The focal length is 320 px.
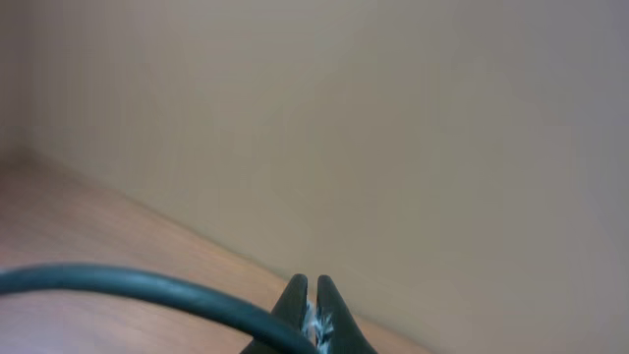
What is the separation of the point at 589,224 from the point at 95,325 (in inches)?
26.17

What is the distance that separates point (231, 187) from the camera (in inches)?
19.97

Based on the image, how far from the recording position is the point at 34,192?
0.492 meters

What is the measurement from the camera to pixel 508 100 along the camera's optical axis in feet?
1.202

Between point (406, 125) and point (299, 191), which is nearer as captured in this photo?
point (406, 125)

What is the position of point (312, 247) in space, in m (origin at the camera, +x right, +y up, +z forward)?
(-0.005, -0.117, 0.541)

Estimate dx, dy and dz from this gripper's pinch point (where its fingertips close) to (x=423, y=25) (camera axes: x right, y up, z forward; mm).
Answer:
(117, 198, 246)

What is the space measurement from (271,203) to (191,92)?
20.0 centimetres

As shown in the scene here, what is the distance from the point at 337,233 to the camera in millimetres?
514

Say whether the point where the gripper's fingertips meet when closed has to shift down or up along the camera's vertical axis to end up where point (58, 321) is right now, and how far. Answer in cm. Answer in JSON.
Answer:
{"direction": "down", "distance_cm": 14.0}

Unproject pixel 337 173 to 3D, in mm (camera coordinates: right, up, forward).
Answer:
(32, 6, 457)

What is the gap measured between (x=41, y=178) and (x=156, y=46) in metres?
0.314

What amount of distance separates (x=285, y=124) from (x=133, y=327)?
0.335 m

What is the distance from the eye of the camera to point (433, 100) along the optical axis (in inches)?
15.02

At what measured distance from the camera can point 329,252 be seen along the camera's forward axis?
0.541 meters

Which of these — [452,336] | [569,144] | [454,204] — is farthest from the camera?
[452,336]

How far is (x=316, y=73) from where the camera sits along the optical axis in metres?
0.389

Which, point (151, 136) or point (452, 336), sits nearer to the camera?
point (151, 136)

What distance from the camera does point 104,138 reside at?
0.499 metres

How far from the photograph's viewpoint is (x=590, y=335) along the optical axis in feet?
1.765

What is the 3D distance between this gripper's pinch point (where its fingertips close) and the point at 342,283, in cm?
50.8

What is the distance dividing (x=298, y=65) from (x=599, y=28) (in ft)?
1.029

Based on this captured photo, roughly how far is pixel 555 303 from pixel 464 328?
0.154 metres

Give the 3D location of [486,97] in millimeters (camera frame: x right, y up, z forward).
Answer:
(200, 93, 369)

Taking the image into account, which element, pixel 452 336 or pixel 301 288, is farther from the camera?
pixel 452 336

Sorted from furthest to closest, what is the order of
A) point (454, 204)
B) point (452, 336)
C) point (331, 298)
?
point (452, 336)
point (454, 204)
point (331, 298)

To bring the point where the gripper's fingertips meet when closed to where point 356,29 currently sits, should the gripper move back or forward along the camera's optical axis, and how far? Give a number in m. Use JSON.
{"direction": "forward", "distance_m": 0.260}
